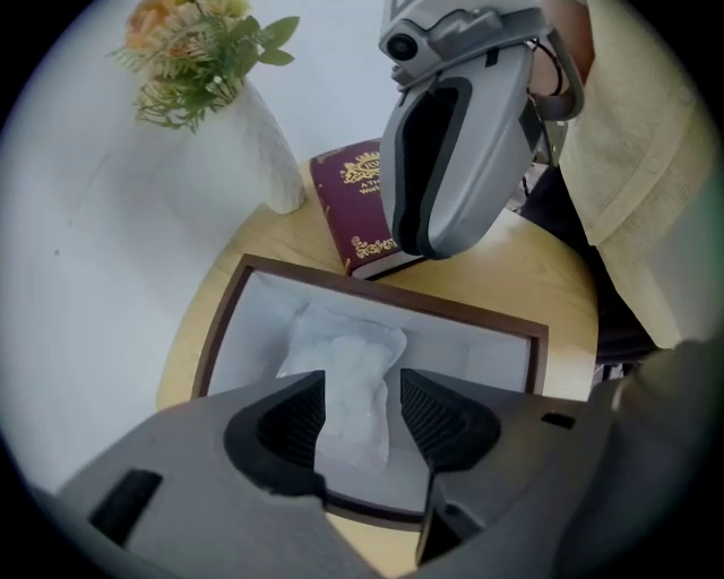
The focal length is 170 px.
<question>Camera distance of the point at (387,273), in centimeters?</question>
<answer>Approximately 18.9 centimeters</answer>
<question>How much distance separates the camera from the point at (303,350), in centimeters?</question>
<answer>Approximately 13.6 centimeters</answer>
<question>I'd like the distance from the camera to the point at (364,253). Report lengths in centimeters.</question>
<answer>Approximately 15.0 centimeters</answer>
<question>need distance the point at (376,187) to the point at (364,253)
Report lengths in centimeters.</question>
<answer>Approximately 9.6 centimeters</answer>
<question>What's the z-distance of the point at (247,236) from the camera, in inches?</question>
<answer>Approximately 9.5 inches</answer>
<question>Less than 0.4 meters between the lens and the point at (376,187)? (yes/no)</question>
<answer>Yes</answer>
